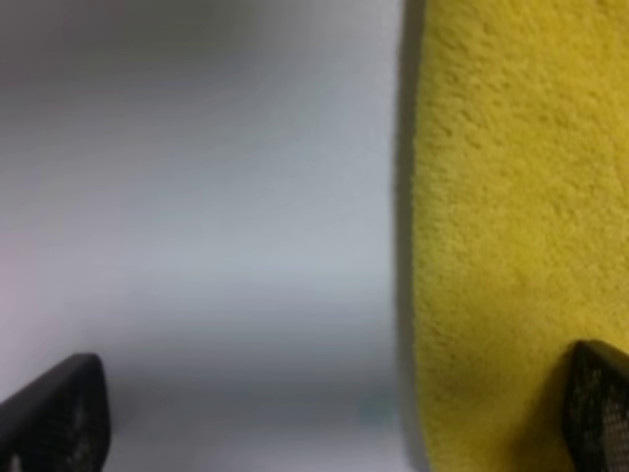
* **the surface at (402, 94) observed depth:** 0.112 m.
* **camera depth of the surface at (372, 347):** 0.127 m.
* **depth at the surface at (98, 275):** 0.117 m.
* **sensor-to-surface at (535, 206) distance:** 0.117 m.
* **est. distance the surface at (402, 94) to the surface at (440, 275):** 0.036 m.
